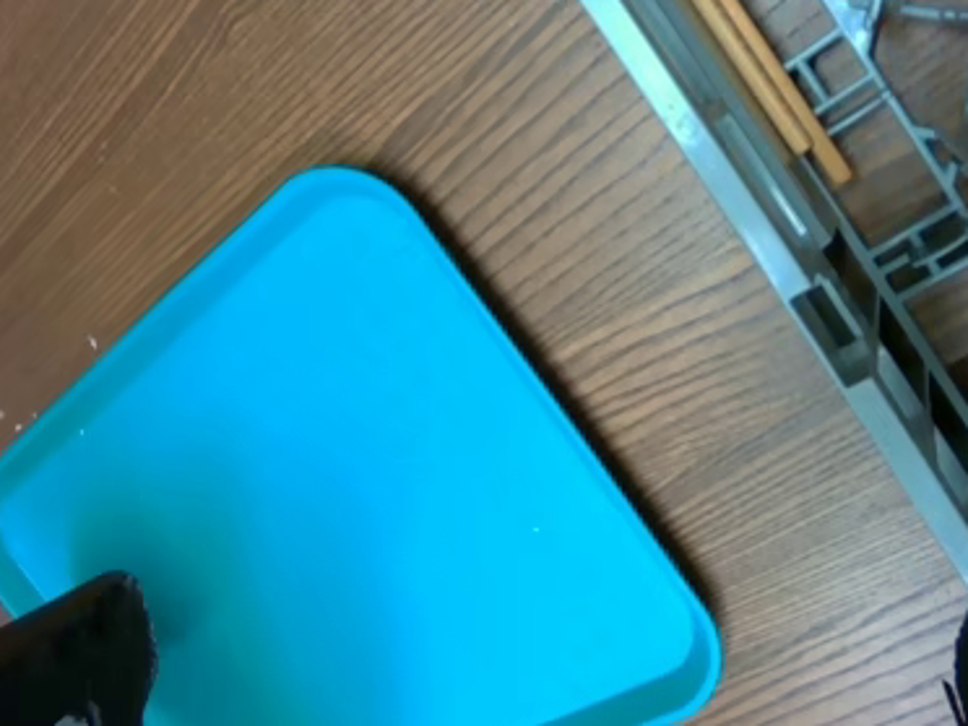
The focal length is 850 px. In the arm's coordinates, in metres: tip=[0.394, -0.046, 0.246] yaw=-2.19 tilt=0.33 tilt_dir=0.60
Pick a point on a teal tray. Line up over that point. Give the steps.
Teal tray: pixel (313, 456)
Where the gripper would land: (760, 209)
Gap right in the picture ≈ -0.213 m
Gap up in the picture ≈ -0.143 m
Picture right, in the arm's axes = (cos(yaw), sin(yaw)) = (cos(-2.19), sin(-2.19)) = (-0.580, -0.814)
Picture up, in the arm's axes = (-sin(yaw), cos(yaw)) = (0.814, -0.580)
Move = gap right * picture right + gap up * picture up = -0.213 * (-0.580, -0.814) + (-0.143) * (0.814, -0.580) = (0.007, 0.256) m
Target = tip + move = (0.394, -0.046) + (0.007, 0.256) = (0.401, 0.210) m
Distance to move = sqrt(0.007^2 + 0.256^2) = 0.256 m
Lined up before moving (within 0.02 m)? 0.256 >= 0.02, so no
